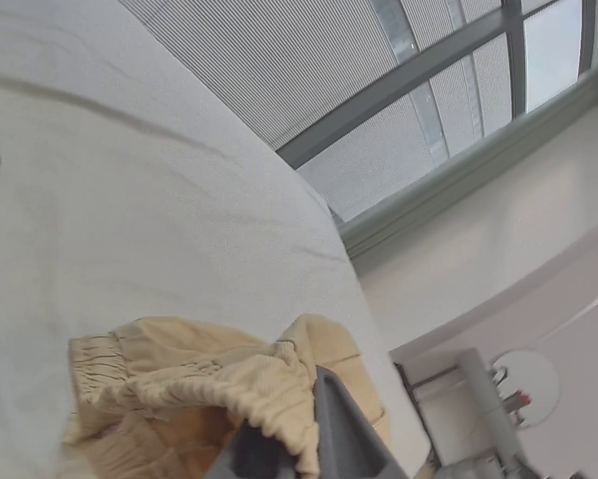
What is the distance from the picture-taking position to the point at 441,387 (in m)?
2.223

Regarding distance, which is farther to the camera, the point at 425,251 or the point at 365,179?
the point at 425,251

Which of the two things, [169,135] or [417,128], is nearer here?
[169,135]

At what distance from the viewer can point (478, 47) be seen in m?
1.149

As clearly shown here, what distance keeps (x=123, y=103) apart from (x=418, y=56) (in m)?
1.464

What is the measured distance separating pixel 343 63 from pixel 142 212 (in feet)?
4.146

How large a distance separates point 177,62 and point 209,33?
0.225 metres

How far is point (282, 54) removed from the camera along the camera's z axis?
3.718 ft

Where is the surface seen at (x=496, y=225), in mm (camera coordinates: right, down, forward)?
(1462, -86, 1823)

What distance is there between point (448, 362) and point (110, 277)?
8.854 ft

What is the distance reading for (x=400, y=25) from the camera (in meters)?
1.129

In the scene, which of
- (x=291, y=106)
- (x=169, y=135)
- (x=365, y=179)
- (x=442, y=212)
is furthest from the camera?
(x=442, y=212)

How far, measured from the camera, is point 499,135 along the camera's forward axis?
1.618 m

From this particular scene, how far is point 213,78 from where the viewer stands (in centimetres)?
113.3

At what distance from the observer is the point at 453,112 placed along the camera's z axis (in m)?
1.528

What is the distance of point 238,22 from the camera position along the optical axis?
963 millimetres

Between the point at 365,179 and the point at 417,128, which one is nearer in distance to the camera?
the point at 417,128

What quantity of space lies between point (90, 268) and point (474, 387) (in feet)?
8.146

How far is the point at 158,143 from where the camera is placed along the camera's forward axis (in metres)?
0.542

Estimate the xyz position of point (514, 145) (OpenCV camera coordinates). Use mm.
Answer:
(1590, -668, 1692)

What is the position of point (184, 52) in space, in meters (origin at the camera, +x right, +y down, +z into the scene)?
(-0.486, -0.788, 0.998)

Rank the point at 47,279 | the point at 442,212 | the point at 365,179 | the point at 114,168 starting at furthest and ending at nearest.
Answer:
the point at 442,212 > the point at 365,179 > the point at 114,168 > the point at 47,279

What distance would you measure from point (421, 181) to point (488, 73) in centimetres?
82.9
